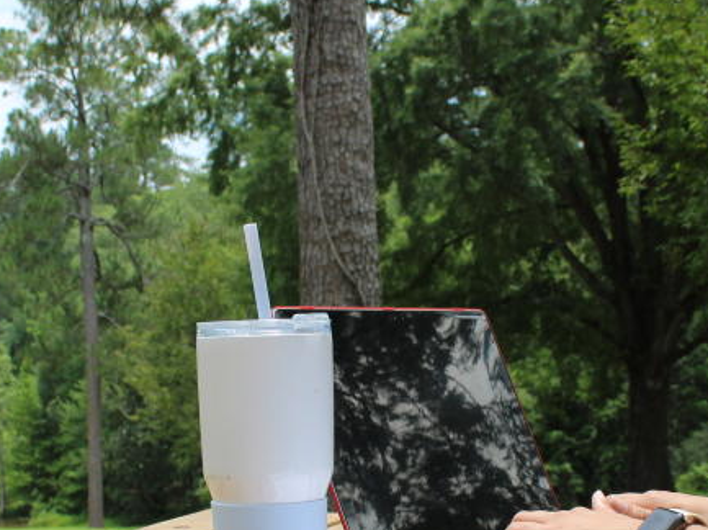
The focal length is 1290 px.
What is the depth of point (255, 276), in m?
1.406
